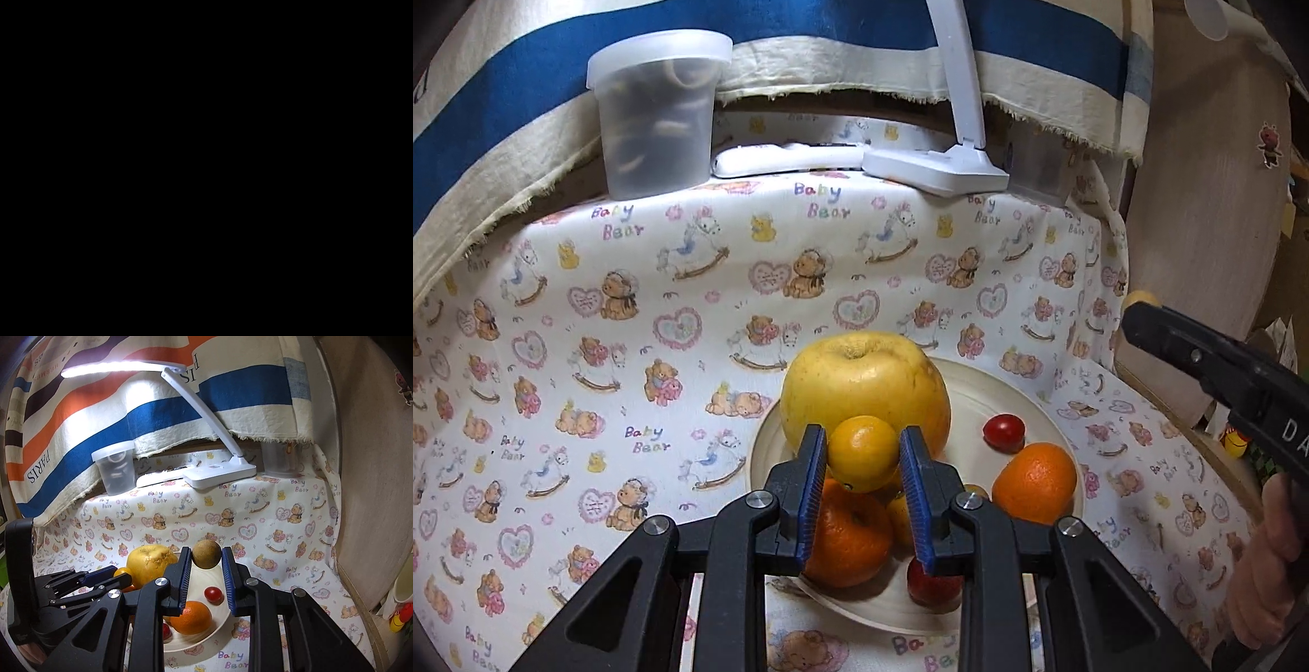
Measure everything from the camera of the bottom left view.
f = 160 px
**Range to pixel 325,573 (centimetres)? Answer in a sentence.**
The camera sees pixel 325,573 at a depth of 23.3 centimetres.

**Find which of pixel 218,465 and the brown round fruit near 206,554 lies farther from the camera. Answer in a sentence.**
Of pixel 218,465 and the brown round fruit near 206,554, the one sitting further away is pixel 218,465.

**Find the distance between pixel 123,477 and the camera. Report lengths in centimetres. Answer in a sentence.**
The estimated depth of pixel 123,477 from the camera is 30.2 centimetres.

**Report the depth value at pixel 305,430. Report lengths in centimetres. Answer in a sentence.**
The distance from the camera to pixel 305,430 is 15.6 centimetres.

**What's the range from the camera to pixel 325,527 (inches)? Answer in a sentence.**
Pixel 325,527 lies at roughly 10.4 inches from the camera.

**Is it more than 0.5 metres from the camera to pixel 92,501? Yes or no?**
no

